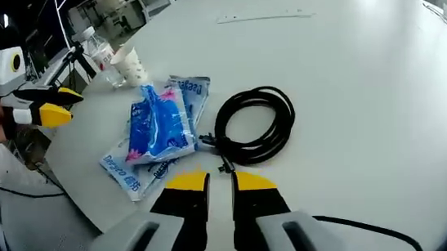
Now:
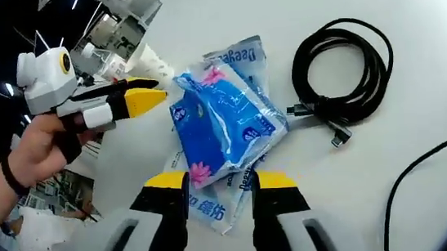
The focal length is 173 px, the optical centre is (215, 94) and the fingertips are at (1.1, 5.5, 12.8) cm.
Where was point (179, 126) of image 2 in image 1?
[133, 120]
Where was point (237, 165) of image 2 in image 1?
[153, 156]
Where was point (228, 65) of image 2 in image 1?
[180, 91]
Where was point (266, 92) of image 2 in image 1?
[195, 120]
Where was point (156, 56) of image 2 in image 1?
[138, 59]
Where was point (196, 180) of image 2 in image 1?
[129, 159]
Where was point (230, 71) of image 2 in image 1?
[179, 95]
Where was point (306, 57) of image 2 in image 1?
[237, 105]
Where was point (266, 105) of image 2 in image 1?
[190, 128]
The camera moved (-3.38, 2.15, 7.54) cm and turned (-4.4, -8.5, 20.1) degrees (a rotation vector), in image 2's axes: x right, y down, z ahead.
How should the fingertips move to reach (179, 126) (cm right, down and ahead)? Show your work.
Same point in image 1: (133, 120)
Lens distortion: small
Without the rotation = (133, 120) rotated by (4.4, 8.5, -20.1) degrees = (173, 126)
Parallax in x = 173 - 179 = -6 px, too small to triangulate
Depth by eye ~ 21.8 cm
Right of the camera ~ -4.7 cm
Down from the camera ~ 4.1 cm
From the fingertips = (right, down, depth) - fingertips = (-4.7, 4.1, 21.8) - (1.1, 5.5, 12.8) = (-5.8, -1.4, 9.0) cm
If I closed now, would that point be between the fingertips? no
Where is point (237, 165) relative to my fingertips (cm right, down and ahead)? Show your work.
Same point in image 1: (153, 156)
Lens distortion: too large to triangulate
Depth by eye ~ 11.8 cm
Right of the camera ~ 1.6 cm
Down from the camera ~ 5.2 cm
From the fingertips = (right, down, depth) - fingertips = (1.6, 5.2, 11.8) - (1.1, 5.5, 12.8) = (0.5, -0.3, -1.0) cm
If I closed now, would that point be between the fingertips? yes
